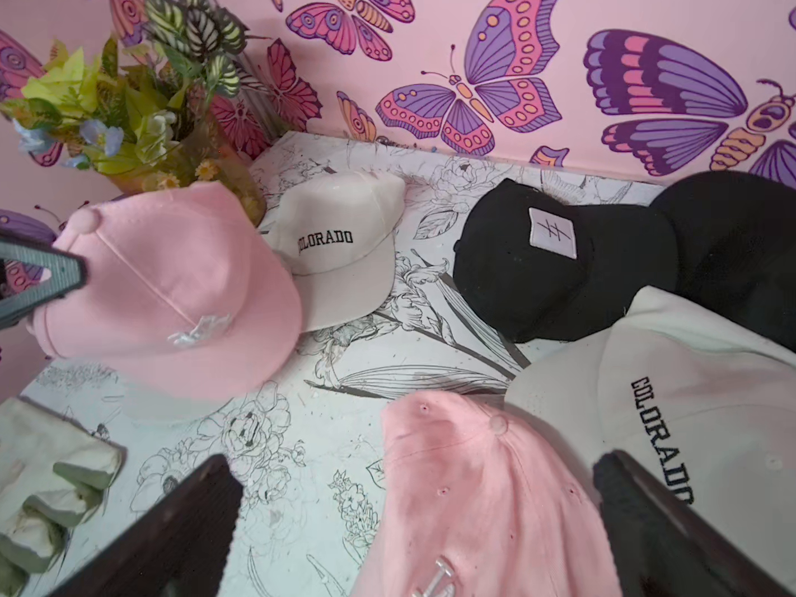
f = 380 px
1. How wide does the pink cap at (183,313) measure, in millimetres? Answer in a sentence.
Edge to edge, the pink cap at (183,313) spans 213 millimetres.
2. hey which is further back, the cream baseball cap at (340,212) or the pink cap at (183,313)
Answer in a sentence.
Of the cream baseball cap at (340,212) and the pink cap at (183,313), the camera is farther from the cream baseball cap.
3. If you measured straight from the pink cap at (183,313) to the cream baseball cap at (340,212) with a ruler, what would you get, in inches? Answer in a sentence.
The segment joining the pink cap at (183,313) and the cream baseball cap at (340,212) has a length of 9.0 inches.
